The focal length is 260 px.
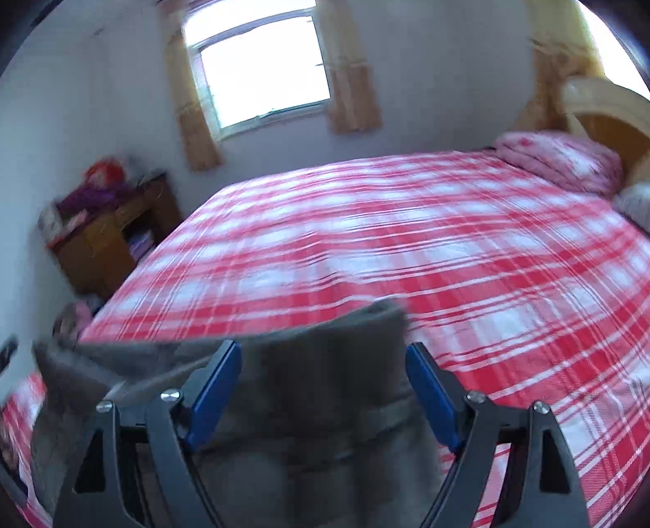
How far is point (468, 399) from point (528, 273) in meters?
0.37

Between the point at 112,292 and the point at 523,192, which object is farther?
the point at 112,292

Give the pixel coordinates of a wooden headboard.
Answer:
[612, 115]

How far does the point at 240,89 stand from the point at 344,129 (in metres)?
0.98

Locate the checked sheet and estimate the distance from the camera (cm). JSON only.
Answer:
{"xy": [369, 243], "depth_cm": 47.4}

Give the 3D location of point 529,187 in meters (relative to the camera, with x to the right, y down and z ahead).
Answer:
(0.682, -0.267, 0.614)

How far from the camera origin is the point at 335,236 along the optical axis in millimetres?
521

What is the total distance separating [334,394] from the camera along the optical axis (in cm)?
18.1

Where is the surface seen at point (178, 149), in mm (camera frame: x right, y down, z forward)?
(-1318, -1055, 1850)

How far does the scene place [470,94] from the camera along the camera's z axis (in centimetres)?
153.5

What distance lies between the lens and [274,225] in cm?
65.0

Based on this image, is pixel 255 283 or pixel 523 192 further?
pixel 523 192

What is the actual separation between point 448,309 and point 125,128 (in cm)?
286.7

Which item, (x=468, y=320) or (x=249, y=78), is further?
(x=249, y=78)

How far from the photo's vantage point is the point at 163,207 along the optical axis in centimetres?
186.6

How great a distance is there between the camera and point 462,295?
12.36 inches

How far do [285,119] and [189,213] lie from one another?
126.5 centimetres

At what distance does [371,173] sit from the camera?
930 millimetres

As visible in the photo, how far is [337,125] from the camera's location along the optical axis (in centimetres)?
177.6

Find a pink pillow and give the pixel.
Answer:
(563, 160)
